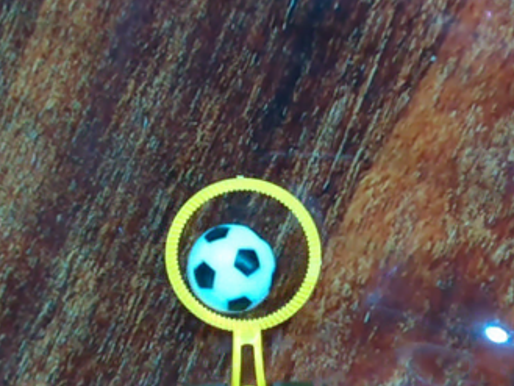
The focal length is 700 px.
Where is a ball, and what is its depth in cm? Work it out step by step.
Position in the image: (232, 258)
Endpoints: (222, 311), (239, 225)
Apparent size = √((239 - 222)² + (311 - 225)²) = 88 px
Real size ≈ 3.4 cm
Distance = focal length × real size / apparent size = 700 × 3.4 / 88 = 27.0 cm
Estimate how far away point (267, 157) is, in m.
0.298
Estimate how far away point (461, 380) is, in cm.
30.2
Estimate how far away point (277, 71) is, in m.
0.295
